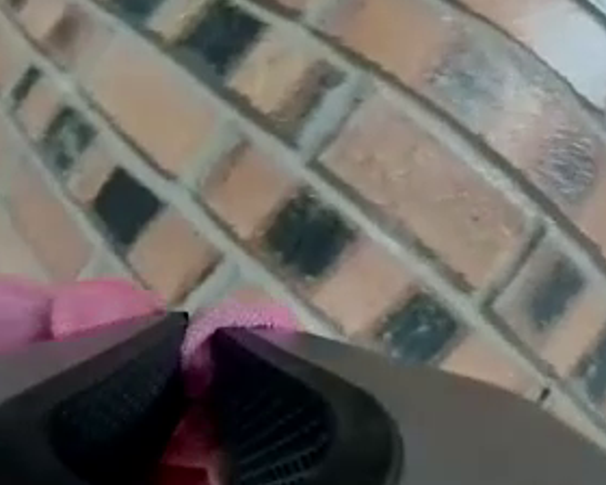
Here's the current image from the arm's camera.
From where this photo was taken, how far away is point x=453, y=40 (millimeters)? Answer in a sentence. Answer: From the lens, point x=453, y=40 is about 155 mm away.
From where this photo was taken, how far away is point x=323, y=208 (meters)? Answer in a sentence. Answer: Point x=323, y=208 lies at roughly 0.174 m from the camera.
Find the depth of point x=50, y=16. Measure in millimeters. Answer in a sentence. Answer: From the viewpoint of this photo, point x=50, y=16 is 165 mm away.
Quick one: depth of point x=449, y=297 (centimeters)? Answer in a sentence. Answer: Looking through the camera, point x=449, y=297 is about 17.7 cm away.
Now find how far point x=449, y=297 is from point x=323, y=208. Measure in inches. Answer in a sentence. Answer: The 3D distance between point x=323, y=208 and point x=449, y=297 comes to 3.2 in.
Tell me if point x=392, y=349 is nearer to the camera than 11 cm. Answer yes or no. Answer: no
